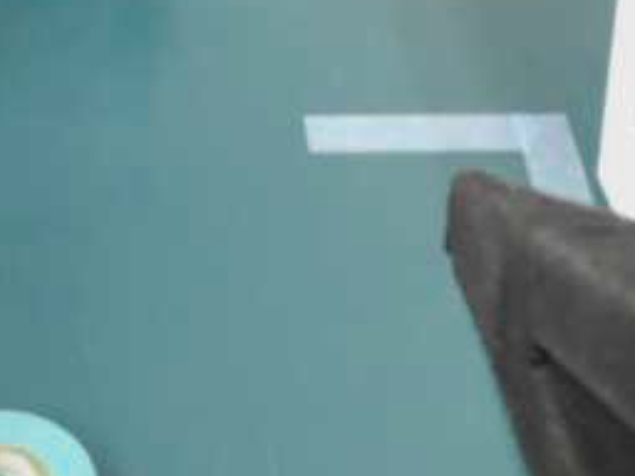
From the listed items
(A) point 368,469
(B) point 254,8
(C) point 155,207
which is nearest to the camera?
(A) point 368,469

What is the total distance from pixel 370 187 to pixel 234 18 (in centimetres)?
9.7

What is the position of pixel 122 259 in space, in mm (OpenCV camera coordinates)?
(-59, 7, 484)

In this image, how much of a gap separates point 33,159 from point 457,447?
0.167 meters

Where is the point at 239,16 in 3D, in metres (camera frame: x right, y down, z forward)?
(-0.028, -0.079, 0.574)

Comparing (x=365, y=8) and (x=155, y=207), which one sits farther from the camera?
(x=365, y=8)

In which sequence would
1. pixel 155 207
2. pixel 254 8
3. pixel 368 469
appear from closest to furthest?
1. pixel 368 469
2. pixel 155 207
3. pixel 254 8

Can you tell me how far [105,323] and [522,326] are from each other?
336 mm

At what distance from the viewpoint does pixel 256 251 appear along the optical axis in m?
0.490

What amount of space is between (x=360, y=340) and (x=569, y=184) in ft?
0.323

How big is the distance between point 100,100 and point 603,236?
1.383 ft

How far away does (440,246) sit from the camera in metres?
0.498

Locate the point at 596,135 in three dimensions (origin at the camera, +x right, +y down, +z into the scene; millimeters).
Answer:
(91, -34, 540)

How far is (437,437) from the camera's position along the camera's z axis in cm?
44.5

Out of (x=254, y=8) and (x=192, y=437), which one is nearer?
(x=192, y=437)

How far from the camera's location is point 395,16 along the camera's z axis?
1.903 feet

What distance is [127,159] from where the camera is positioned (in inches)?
20.29

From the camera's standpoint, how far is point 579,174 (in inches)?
20.69

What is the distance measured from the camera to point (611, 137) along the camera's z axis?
501mm

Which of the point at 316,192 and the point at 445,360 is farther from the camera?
the point at 316,192

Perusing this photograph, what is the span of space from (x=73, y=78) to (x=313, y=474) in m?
0.181

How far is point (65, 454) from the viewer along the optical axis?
0.415m

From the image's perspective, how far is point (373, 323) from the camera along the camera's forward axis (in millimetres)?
473
